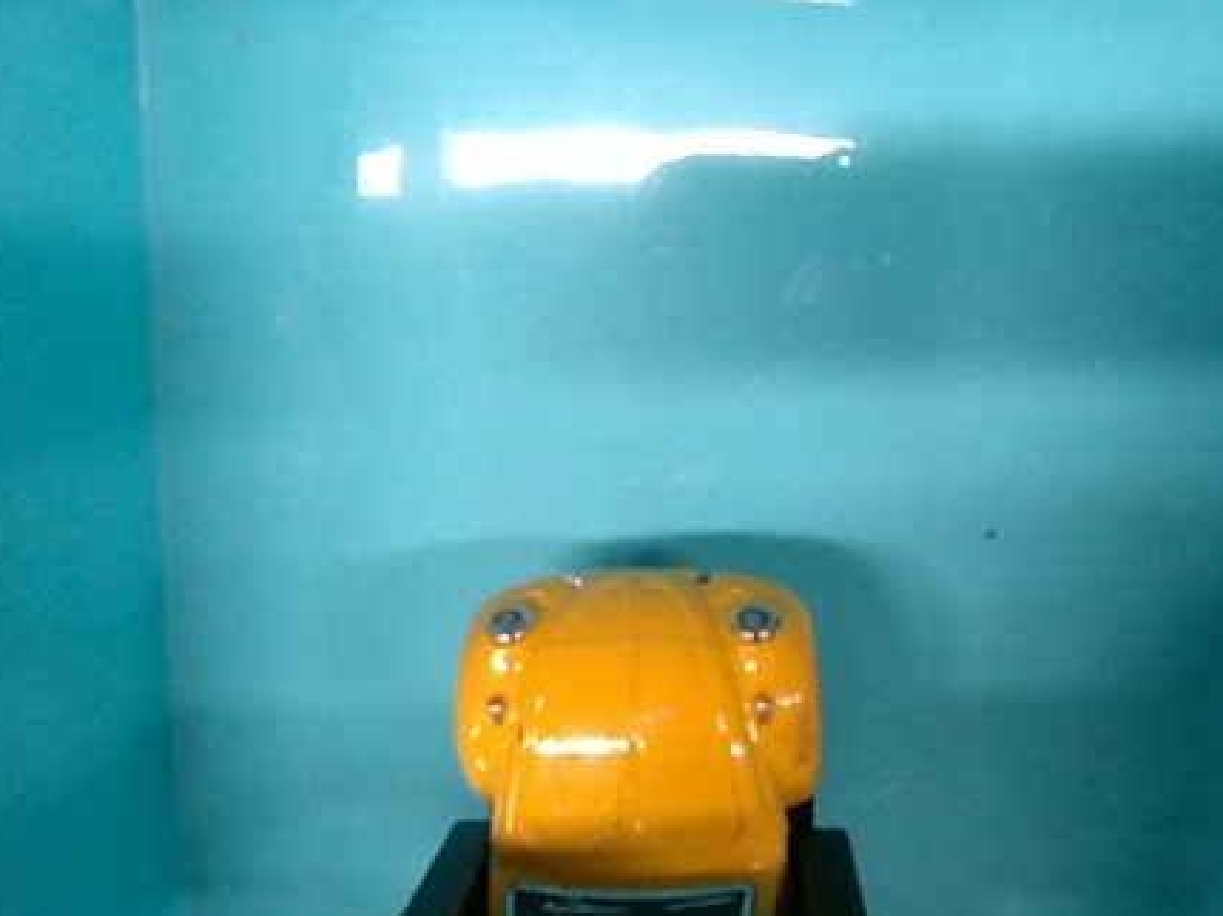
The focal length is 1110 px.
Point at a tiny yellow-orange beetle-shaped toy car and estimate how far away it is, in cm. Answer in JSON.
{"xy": [635, 704], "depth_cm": 13.5}
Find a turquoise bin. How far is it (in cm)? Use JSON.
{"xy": [1045, 240], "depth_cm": 16.2}
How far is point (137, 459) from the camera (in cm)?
17.9
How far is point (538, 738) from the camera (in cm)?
13.4
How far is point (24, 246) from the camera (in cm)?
15.2
